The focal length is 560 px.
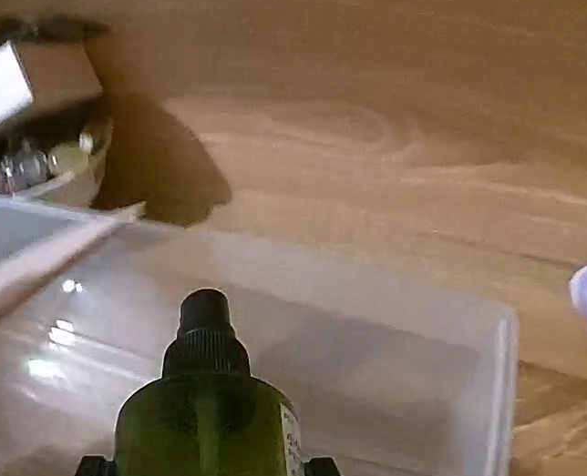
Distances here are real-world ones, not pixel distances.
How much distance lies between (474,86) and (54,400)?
0.822 ft

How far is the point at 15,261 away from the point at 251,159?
0.190m

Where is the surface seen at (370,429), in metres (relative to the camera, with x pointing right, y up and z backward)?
(0.032, -0.075, -0.214)

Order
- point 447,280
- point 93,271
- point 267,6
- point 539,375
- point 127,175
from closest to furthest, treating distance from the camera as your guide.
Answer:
point 93,271 → point 539,375 → point 267,6 → point 447,280 → point 127,175

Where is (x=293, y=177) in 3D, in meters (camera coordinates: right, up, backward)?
(0.001, 0.035, -0.327)

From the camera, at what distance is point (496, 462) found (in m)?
0.125

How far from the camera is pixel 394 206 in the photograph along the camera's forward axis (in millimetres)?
322

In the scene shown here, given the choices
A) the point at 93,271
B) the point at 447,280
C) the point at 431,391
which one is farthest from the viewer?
the point at 447,280

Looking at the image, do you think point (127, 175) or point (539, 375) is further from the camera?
point (127, 175)

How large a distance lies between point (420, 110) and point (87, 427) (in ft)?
0.729

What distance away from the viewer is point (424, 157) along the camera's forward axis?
0.985 ft

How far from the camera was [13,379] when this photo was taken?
226 millimetres

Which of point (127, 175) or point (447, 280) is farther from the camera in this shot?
point (127, 175)

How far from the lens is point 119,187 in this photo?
35.5cm

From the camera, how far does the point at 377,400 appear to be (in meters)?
0.207

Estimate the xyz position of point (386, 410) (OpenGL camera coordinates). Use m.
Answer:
(0.037, -0.065, -0.208)

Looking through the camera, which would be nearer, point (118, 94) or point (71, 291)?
point (71, 291)

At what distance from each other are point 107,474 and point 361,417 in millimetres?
135

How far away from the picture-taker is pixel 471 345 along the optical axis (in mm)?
179

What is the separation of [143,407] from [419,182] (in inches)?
9.35

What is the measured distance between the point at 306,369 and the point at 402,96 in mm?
154

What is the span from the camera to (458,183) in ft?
0.993

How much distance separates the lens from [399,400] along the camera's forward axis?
20.3 centimetres
